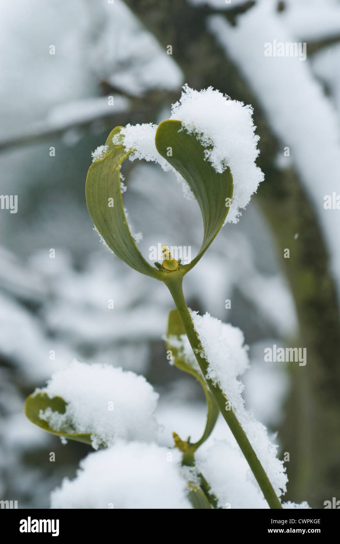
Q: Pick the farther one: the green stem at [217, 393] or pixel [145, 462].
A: Pixel [145, 462]
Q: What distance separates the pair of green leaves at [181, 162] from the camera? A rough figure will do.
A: 18 cm
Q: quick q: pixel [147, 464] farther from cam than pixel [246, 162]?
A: Yes
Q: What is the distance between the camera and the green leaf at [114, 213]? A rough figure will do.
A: 17 cm
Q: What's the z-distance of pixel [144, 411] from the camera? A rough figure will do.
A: 24 cm
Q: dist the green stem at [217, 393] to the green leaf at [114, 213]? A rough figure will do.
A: 6 cm
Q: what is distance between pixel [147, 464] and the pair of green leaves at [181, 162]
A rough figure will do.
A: 12 cm
